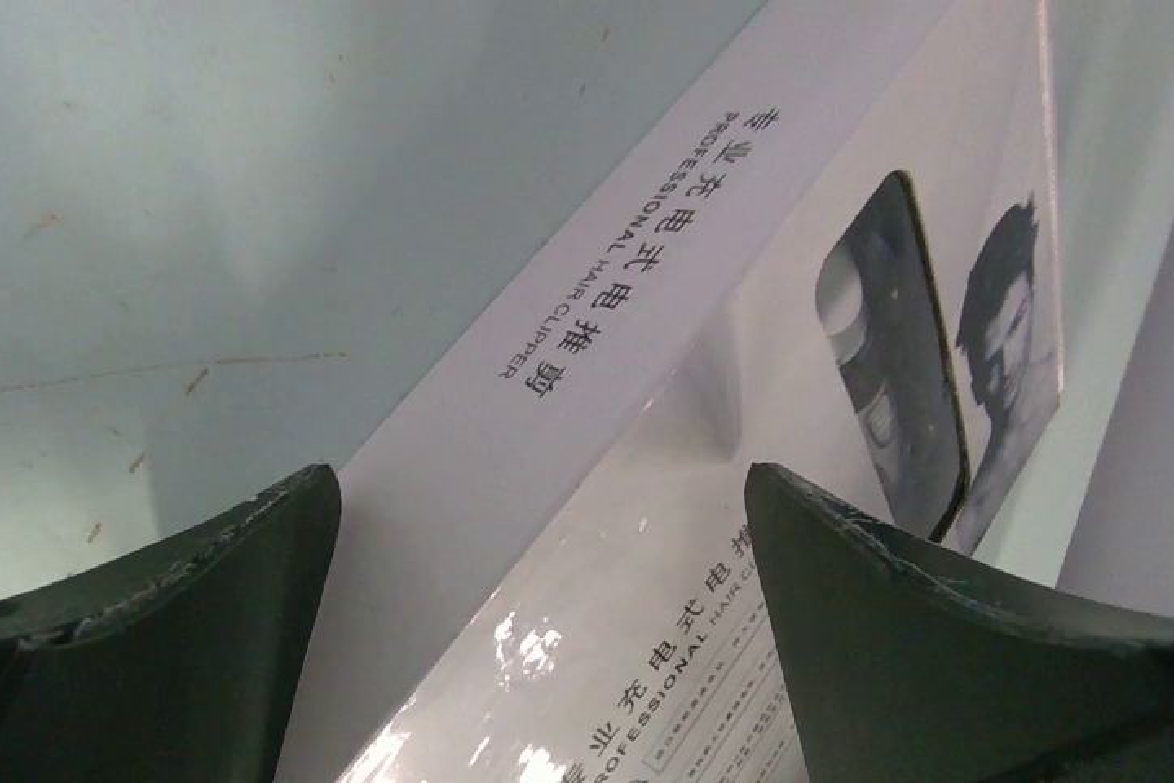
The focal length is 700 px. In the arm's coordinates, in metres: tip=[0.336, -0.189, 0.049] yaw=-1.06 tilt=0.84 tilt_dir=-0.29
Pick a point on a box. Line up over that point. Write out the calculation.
Box: at (750, 317)
Where the gripper would land: (543, 482)
Error right in the picture ≈ 0.037 m
Error up in the picture ≈ 0.034 m
Picture right, in the arm's axes = (cos(yaw), sin(yaw)) = (cos(-1.06), sin(-1.06)) = (0.489, -0.872)
Picture up, in the arm's axes = (-sin(yaw), cos(yaw)) = (0.872, 0.489)
Move = error right · picture right + error up · picture up = 0.037 · (0.489, -0.872) + 0.034 · (0.872, 0.489) = (0.048, -0.016) m
New position = tip + move = (0.336, -0.189) + (0.048, -0.016) = (0.384, -0.205) m
Distance to move = √(0.048² + (-0.016)²) = 0.051 m
Lined up already (within 0.02 m)? 0.051 ≥ 0.02, so no
